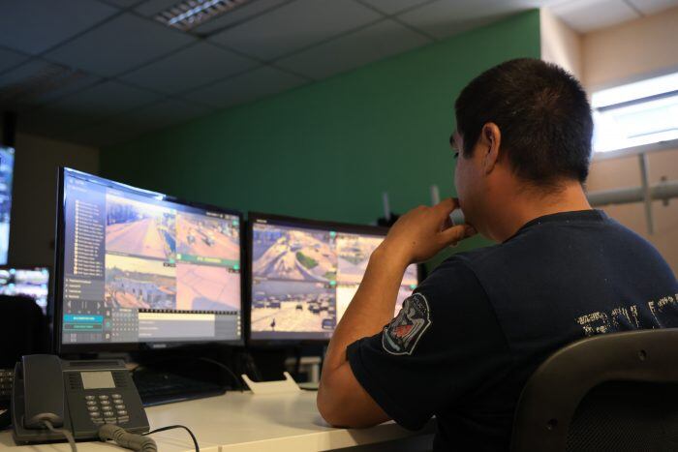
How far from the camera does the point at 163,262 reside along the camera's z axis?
1.50 metres

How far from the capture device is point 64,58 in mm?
4117

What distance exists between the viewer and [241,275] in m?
1.74

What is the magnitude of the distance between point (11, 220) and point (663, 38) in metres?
4.90

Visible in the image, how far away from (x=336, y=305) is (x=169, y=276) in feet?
1.85

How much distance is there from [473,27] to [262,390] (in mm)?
2668

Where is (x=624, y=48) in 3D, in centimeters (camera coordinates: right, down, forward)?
(146, -91, 346)

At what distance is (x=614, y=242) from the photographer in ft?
3.24

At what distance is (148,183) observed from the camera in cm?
566

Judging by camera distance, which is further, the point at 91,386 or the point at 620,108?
the point at 620,108

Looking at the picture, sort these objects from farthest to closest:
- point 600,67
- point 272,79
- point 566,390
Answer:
point 272,79 → point 600,67 → point 566,390

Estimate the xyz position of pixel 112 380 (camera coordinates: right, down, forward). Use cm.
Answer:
(-36, 25, 108)

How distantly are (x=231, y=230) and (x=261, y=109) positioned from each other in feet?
10.6

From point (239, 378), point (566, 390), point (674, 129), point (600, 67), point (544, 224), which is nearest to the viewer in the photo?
point (566, 390)

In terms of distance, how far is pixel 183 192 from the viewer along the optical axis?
539 centimetres

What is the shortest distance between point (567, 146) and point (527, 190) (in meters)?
0.09

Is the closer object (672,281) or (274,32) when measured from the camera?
(672,281)

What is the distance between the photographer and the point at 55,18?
11.7 ft

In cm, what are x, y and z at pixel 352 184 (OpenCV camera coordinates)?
(8, -26, 420)

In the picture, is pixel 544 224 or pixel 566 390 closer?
pixel 566 390

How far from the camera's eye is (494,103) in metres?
1.08

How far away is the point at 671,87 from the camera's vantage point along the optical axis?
248cm

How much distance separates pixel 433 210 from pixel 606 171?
2383 mm
